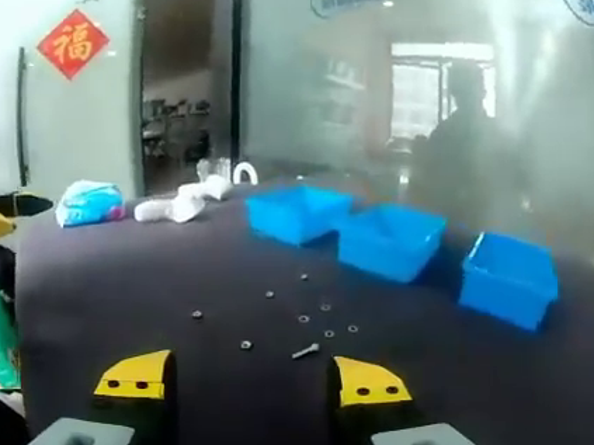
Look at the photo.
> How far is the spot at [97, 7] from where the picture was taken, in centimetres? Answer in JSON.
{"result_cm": 107.0}
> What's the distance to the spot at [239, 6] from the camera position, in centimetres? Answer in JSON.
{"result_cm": 79.1}
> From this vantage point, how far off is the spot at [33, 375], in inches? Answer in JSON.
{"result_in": 5.5}
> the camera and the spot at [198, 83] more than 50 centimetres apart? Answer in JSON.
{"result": true}
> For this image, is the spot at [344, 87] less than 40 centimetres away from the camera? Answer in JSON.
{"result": false}
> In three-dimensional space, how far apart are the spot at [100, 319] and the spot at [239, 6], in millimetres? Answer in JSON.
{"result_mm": 996}
